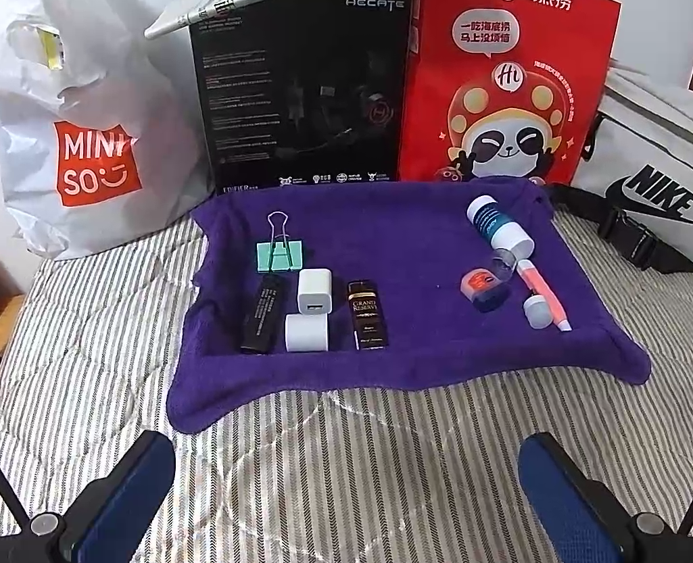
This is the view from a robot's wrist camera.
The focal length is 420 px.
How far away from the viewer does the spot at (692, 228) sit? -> About 15.0 inches.
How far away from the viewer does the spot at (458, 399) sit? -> About 11.6 inches.
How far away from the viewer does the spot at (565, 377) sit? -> About 12.0 inches.
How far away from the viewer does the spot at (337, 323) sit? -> About 13.3 inches.
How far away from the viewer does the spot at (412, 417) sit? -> About 11.2 inches.
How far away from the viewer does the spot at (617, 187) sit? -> About 17.0 inches.
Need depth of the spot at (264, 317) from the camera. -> About 12.9 inches.
